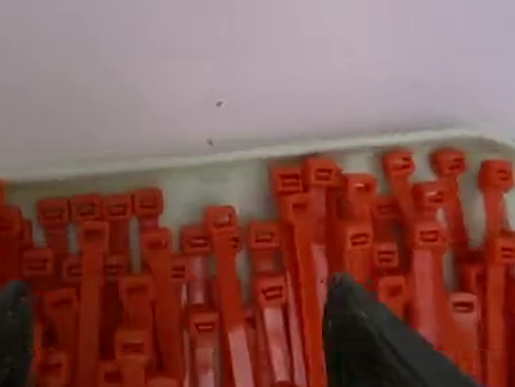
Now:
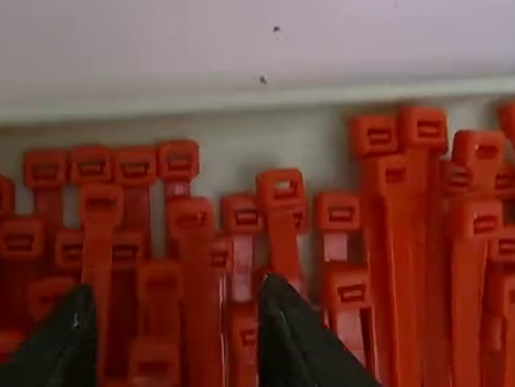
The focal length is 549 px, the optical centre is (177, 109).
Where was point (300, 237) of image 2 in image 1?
[237, 255]
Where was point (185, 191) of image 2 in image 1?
[153, 224]
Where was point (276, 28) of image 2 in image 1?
[219, 103]
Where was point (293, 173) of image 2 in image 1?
[228, 208]
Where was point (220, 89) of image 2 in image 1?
[178, 149]
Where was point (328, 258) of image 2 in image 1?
[258, 269]
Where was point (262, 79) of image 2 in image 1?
[209, 141]
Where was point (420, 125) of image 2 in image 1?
[317, 171]
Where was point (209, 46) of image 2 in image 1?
[169, 119]
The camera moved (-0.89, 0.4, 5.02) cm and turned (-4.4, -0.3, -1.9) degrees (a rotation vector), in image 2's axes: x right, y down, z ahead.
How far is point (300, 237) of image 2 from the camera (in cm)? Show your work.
Same point in image 1: (237, 255)
Lens distortion: small
With the camera's turn undone = (237, 255) rotated by (4.4, 0.3, 1.9) degrees = (235, 213)
Disparity in x = 235 - 300 = -65 px
Pixels from centre = 235 - 177 = 58 px
Depth = (focal length * move right - pixels from centre * move ahead) / disparity = (549 * (-0.89) - 58 * 5.02) / (-65) = (-488.61 - 291.16) / (-65) = -779.77 / (-65) = 12.0 cm
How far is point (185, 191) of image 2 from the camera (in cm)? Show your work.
Same point in image 1: (153, 224)
Lens distortion: small
With the camera's turn undone = (153, 224) rotated by (4.4, 0.3, 1.9) degrees = (153, 180)
Disparity in x = 153 - 185 = -32 px
Pixels from centre = 153 - 177 = -24 px
Depth = (focal length * move right - pixels from centre * move ahead) / disparity = (549 * (-0.89) - (-24) * 5.02) / (-32) = (-488.61 - (-120.48)) / (-32) = -368.13 / (-32) = 11.5 cm
